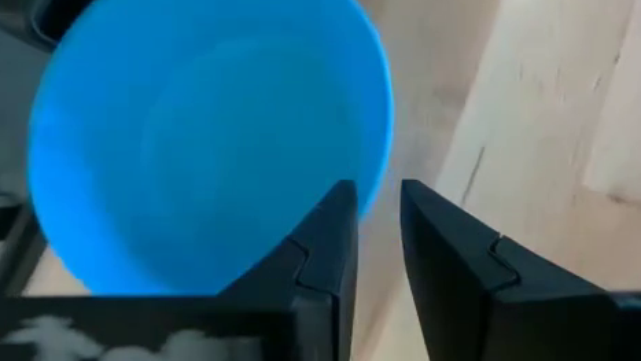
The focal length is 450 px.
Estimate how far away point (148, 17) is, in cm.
16.1
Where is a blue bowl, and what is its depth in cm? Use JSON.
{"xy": [214, 102], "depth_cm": 18.0}
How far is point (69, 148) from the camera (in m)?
0.152
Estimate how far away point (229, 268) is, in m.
0.160
